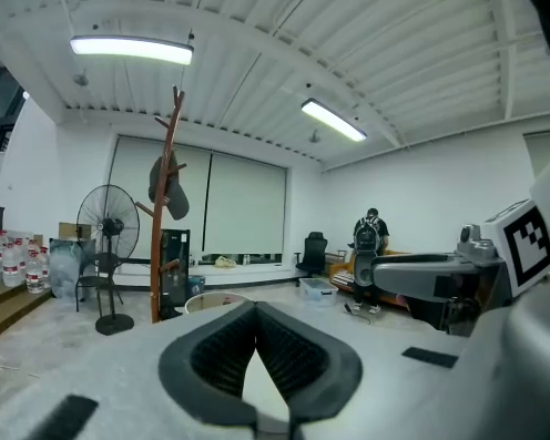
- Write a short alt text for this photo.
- A wide-angle view past a gripper's black jaws into a white-walled room where a person with a backpack stands near the far wall.
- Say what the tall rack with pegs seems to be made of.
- Reddish-brown wood
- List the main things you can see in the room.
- There is a floor fan, a wooden coat rack, large water bottles, an office chair, a clear plastic bin, window blinds, ceiling lights and a person with a backpack.
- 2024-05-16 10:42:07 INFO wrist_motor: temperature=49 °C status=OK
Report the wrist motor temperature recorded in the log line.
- The wrist motor temperature was logged as 49 °C.
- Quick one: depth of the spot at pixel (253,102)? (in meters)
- 2.14 m
